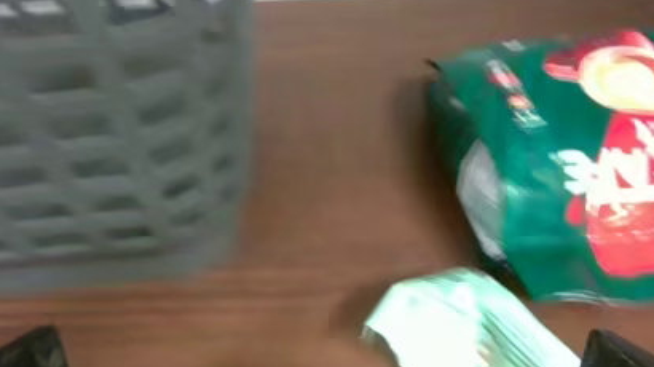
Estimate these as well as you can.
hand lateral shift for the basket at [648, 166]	Right by 0.171 m
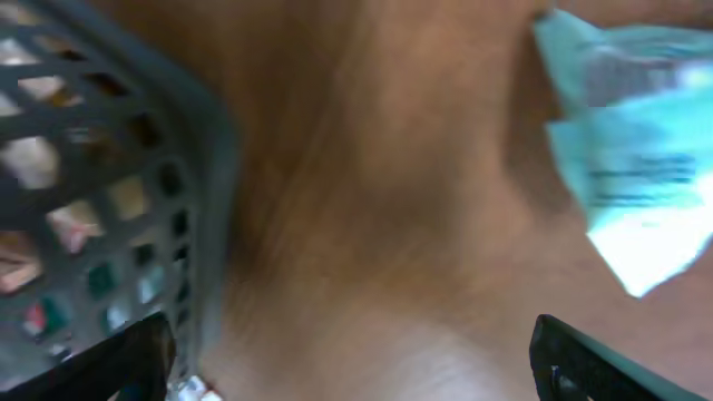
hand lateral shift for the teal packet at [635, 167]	Right by 0.068 m
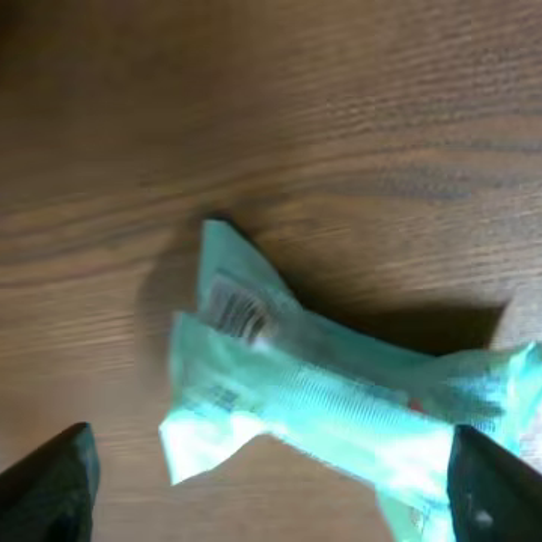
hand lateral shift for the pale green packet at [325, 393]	Right by 0.014 m
